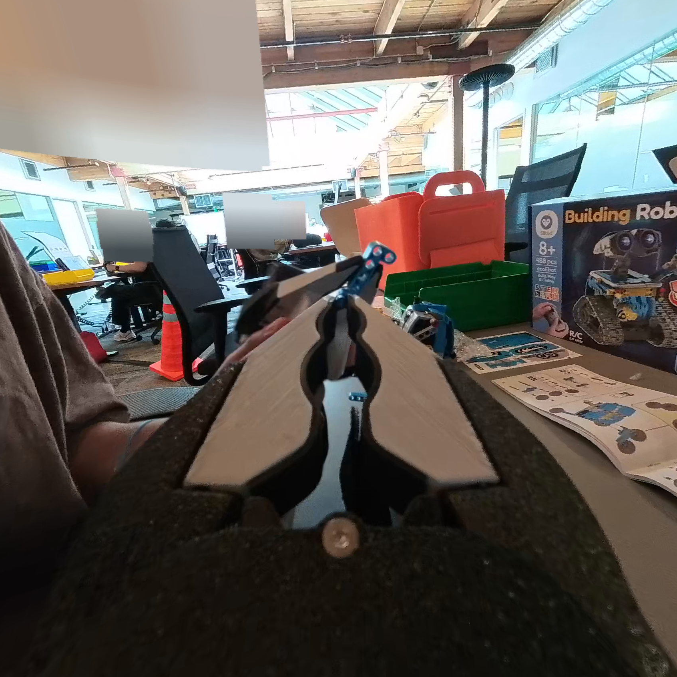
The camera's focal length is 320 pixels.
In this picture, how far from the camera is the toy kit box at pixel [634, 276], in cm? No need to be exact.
About 41 cm.
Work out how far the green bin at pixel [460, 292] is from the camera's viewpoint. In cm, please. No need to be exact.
About 59 cm.
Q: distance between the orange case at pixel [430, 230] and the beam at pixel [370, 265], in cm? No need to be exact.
About 66 cm.
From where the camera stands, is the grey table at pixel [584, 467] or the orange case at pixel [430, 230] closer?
The grey table.
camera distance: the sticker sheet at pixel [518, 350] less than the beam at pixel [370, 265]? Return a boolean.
False
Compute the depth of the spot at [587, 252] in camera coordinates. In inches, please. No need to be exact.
About 18 in.
